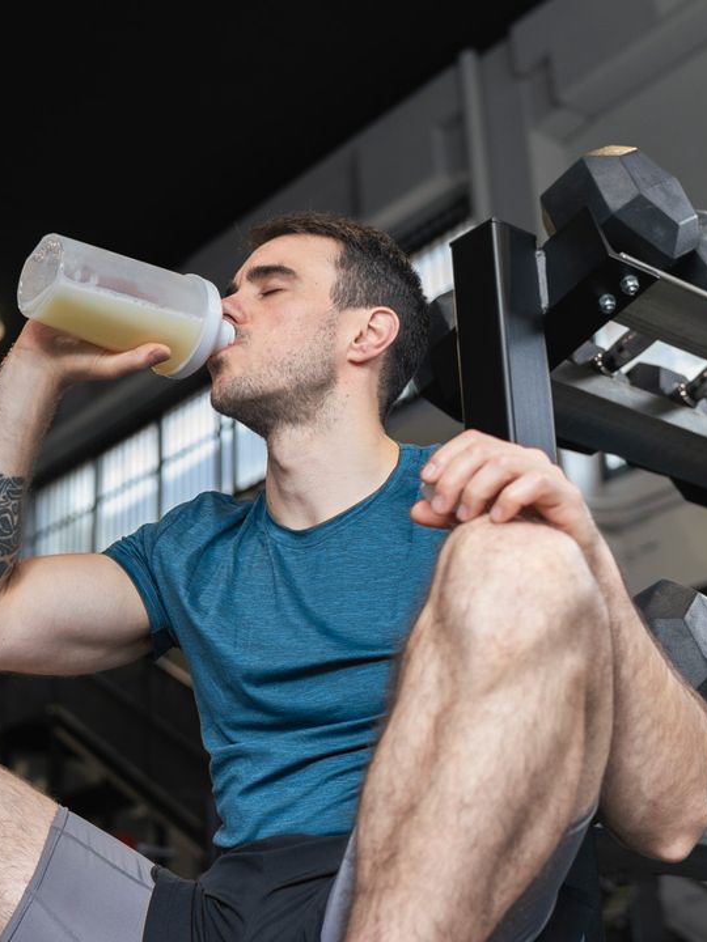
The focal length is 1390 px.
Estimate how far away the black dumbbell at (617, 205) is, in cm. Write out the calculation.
Edge pixels: (544, 191), (698, 241)
True size ≈ 15.1 cm
Size in the image = √((698 - 544)² + (241 - 191)²) = 162 px
Distance from the camera = focal length · true size / size in the image = 1390 · 15.1 / 162 = 129.6 cm
